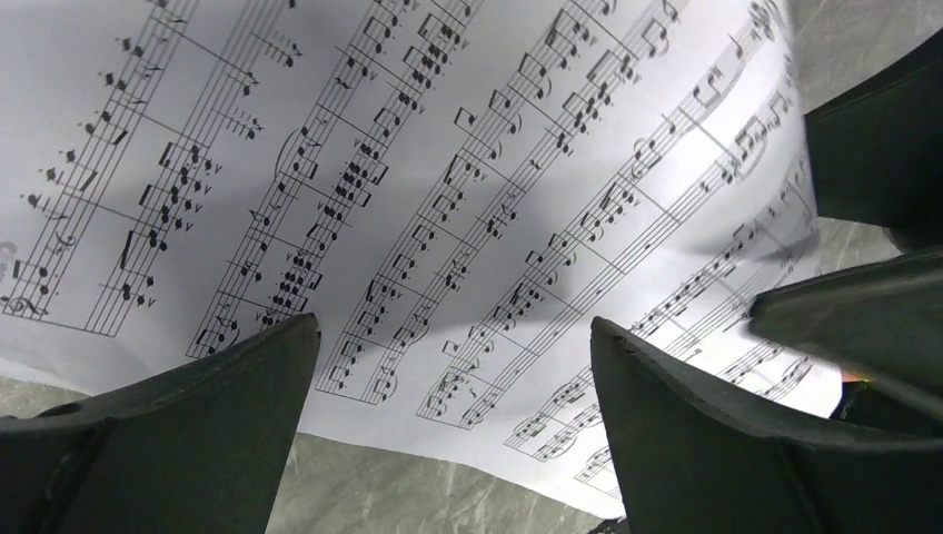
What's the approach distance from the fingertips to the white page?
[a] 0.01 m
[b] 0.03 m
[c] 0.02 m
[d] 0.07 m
[b] 0.03 m
